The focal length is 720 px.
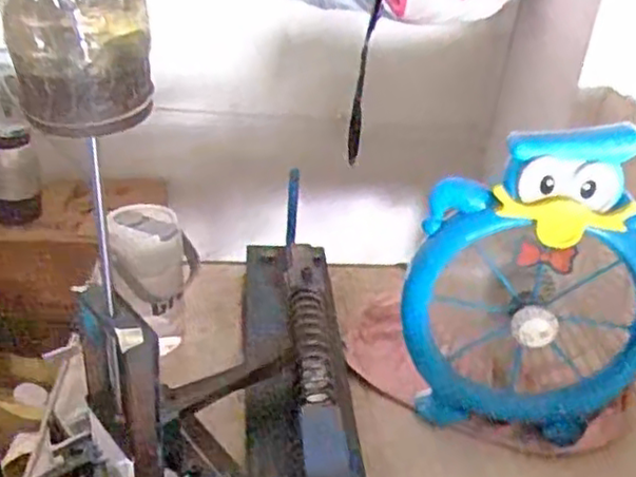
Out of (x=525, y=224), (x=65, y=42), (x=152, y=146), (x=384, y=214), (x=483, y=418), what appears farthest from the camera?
(x=384, y=214)

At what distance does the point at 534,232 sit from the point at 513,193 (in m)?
0.04

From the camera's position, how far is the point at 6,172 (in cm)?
118.6

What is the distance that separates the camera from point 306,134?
117.7cm

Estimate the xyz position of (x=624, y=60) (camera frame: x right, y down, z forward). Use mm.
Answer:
(396, -230, 953)

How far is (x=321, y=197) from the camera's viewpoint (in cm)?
135.4

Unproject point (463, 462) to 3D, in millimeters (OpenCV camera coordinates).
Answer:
(138, 213, 693)

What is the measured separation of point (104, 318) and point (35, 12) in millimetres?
186

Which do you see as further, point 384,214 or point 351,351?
point 384,214

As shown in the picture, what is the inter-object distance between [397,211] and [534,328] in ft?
2.54

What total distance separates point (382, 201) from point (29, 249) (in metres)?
0.64

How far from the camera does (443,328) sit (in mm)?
699

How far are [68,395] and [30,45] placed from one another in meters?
0.55

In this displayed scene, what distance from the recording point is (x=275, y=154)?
123.4 centimetres

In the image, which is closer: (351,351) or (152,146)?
(351,351)

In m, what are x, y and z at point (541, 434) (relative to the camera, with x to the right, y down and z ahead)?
(0.216, 0.189, 0.710)

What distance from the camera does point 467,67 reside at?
1115 millimetres

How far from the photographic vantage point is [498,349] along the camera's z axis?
27.97 inches

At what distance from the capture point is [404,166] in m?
1.30

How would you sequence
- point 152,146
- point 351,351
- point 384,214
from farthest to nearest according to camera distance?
point 384,214 > point 152,146 > point 351,351

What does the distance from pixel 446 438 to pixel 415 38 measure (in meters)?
0.56

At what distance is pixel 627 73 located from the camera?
967 mm

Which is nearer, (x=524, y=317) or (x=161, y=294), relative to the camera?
(x=524, y=317)
